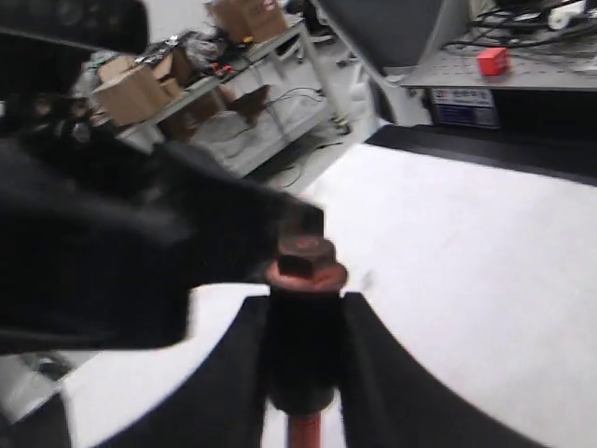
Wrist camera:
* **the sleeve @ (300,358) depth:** 0.108 meters
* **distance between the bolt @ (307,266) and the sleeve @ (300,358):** 0.022 meters
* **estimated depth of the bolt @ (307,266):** 0.105 meters
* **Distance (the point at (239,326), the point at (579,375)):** 0.356 meters
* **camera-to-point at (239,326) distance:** 0.101 meters
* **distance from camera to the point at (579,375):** 0.354 meters
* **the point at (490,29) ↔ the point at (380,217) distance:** 0.441 meters
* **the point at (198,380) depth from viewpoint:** 0.082 meters
